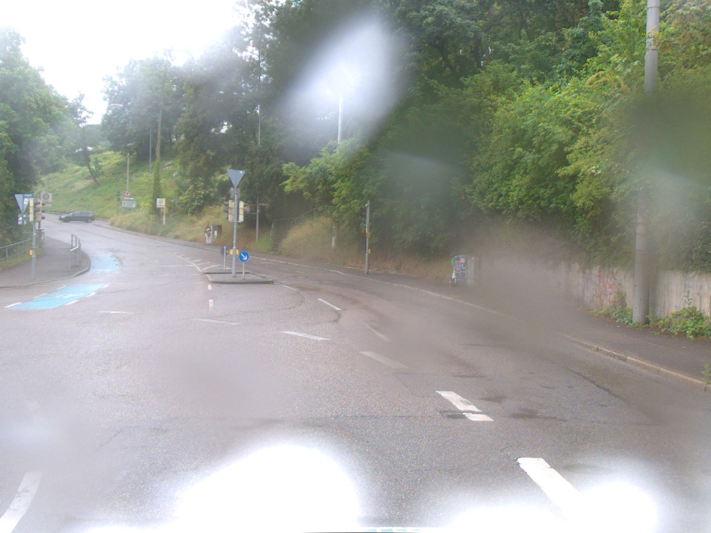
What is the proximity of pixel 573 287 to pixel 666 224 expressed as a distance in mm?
5054

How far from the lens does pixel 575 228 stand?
1979 cm

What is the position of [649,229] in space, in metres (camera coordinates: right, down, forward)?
(6.24, -0.74, 15.18)

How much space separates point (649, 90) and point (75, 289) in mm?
19362

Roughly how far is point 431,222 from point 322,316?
1651cm

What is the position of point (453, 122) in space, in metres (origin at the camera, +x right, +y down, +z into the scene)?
(3.42, -4.80, 25.03)

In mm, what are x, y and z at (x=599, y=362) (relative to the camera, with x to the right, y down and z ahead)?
(3746, 1398, 10990)

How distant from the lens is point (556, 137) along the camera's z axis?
17.9 m

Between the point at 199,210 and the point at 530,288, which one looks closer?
the point at 530,288

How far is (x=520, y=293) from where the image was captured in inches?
899

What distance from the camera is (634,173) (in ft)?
48.7

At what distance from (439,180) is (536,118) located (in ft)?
22.8

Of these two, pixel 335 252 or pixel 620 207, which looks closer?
pixel 620 207

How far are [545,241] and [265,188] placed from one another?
3287cm

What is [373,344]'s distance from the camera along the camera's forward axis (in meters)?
12.3

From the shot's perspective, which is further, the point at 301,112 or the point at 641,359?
the point at 301,112

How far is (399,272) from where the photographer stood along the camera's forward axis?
34319 mm

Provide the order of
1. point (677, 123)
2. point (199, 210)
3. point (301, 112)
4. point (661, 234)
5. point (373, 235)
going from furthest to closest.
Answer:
point (199, 210)
point (301, 112)
point (373, 235)
point (661, 234)
point (677, 123)

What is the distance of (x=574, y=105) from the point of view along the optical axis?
1911 cm

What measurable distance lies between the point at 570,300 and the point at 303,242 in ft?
86.0

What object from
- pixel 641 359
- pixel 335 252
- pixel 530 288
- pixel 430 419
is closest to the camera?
pixel 430 419

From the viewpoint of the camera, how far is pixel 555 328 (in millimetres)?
14551

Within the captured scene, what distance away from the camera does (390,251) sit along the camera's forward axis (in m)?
35.8
